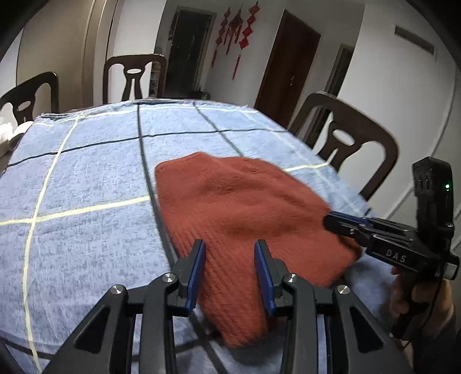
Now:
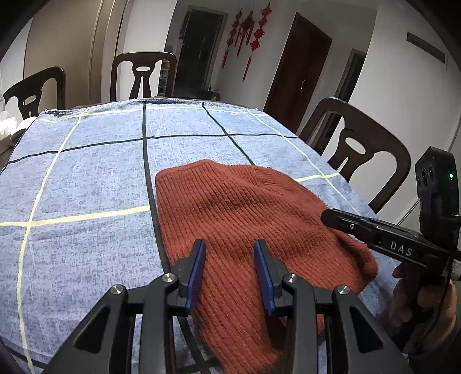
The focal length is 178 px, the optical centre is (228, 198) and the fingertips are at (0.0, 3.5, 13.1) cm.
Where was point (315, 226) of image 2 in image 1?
[302, 208]
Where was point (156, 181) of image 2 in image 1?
[155, 173]
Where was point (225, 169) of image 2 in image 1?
[217, 160]
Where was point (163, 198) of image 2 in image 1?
[162, 187]
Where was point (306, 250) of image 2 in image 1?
[295, 230]
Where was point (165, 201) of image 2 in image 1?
[164, 190]
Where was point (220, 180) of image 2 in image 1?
[213, 169]
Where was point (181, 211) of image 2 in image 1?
[179, 198]
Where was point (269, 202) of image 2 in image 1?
[258, 188]
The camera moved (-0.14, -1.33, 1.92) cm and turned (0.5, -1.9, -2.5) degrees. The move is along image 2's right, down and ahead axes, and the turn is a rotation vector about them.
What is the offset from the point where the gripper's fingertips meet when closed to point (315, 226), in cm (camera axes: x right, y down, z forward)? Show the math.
Same point in image 1: (302, 208)
Lens distortion: too large to triangulate
Estimated depth ≈ 16.4 cm
Right of the camera ≈ 8.8 cm
Down from the camera ≈ 2.9 cm
From the fingertips = (right, down, depth) − fingertips = (8.8, 2.9, 16.4) − (0.0, 3.5, 13.1) = (8.8, -0.6, 3.3) cm
Between the fingers? no
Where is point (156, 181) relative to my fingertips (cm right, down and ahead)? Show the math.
Same point in image 1: (155, 173)
Lens distortion: small
Corrected for the turn = (155, 173) rotated by (-0.5, 1.9, 2.5) degrees = (163, 172)
Disparity in y = 172 − 181 = -9 px, too small to triangulate
Estimated depth ≈ 17.1 cm
Right of the camera ≈ -7.3 cm
Down from the camera ≈ -1.7 cm
From the fingertips = (right, down, depth) − fingertips = (-7.3, -1.7, 17.1) − (0.0, 3.5, 13.1) = (-7.3, -5.2, 4.0) cm
Between the fingers? no
